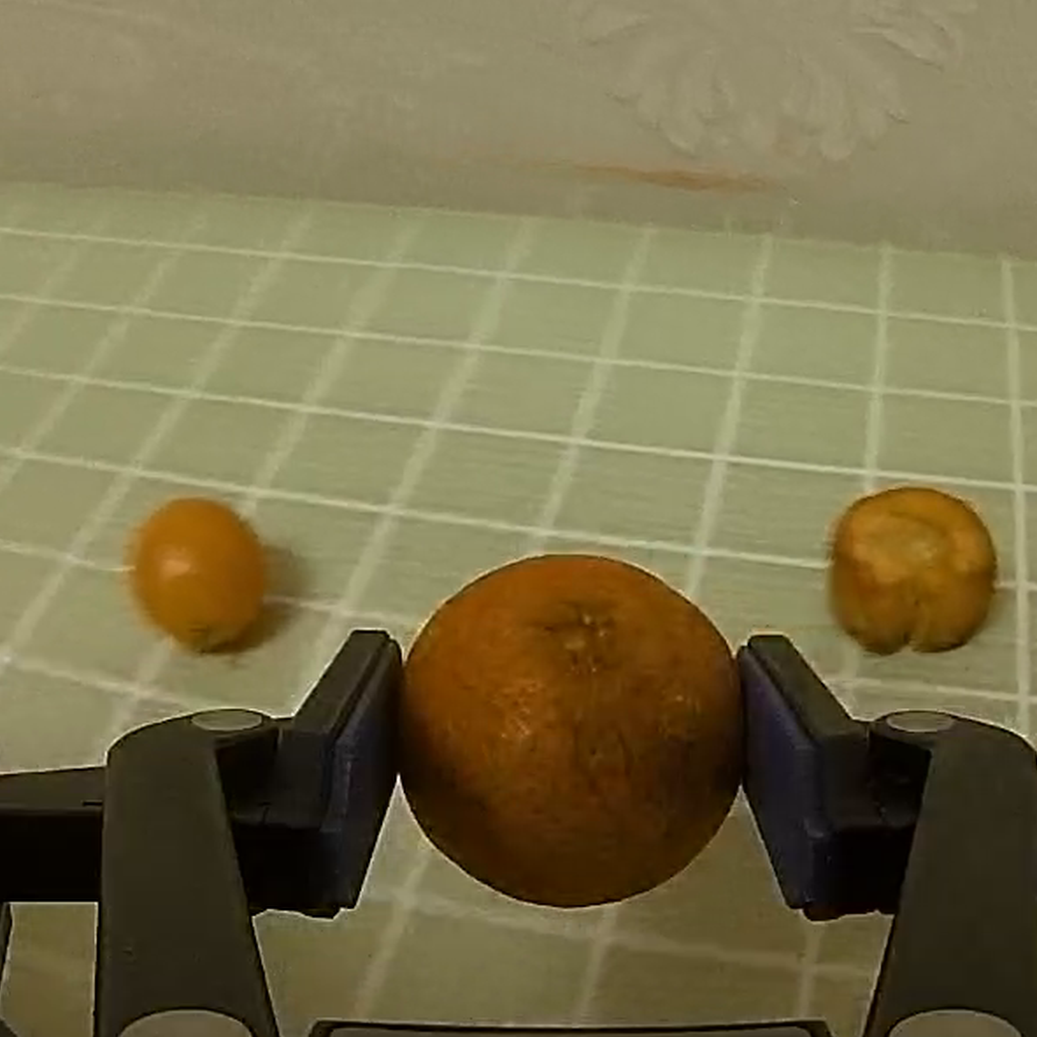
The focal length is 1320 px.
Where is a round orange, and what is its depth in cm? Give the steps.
Position in the image: (197, 565)
Edges: (197, 497), (197, 648)
Size in pixels = 648 - 497 = 151 px
Actual size ≈ 3.4 cm
Distance from the camera = focal length × actual size / size in pixels = 1320 × 3.4 / 151 = 29.7 cm
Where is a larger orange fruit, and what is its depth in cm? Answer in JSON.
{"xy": [567, 725], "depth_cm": 12.0}
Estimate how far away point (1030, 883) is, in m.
0.073
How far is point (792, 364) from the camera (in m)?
0.364
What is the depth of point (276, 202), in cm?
45.0
